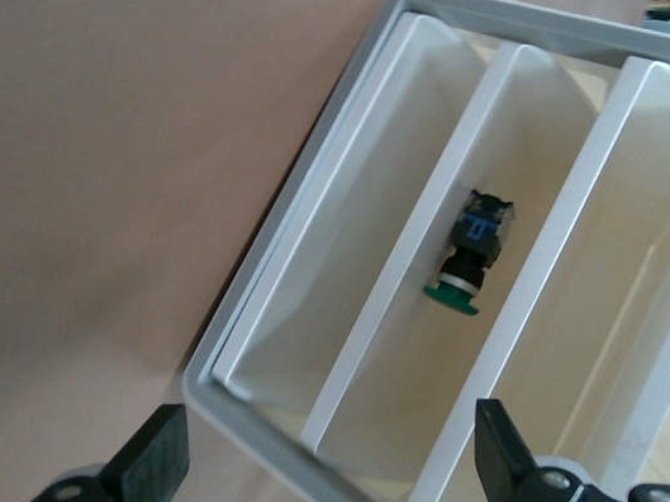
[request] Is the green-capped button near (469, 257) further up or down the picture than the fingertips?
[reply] up
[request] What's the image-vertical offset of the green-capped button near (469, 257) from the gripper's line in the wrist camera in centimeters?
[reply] up by 2.8
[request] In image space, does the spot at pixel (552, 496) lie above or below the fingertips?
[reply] below
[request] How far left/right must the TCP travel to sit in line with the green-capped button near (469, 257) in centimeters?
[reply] right by 7.9
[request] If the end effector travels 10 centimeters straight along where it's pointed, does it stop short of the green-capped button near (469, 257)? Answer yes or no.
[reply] yes
